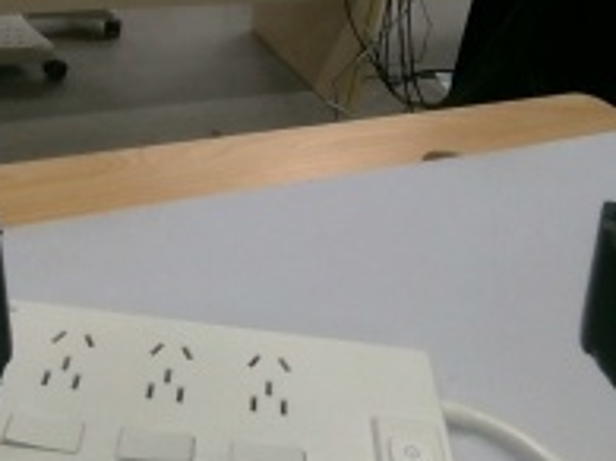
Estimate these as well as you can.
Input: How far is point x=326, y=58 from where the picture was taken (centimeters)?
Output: 190.0 cm
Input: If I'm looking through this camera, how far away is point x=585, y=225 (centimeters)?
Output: 49.9 cm
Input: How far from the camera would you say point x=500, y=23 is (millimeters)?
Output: 1537 mm
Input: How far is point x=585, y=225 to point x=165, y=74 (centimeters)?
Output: 159.2 cm
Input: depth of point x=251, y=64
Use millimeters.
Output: 2053 mm
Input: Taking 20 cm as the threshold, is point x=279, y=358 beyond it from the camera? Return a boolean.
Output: true
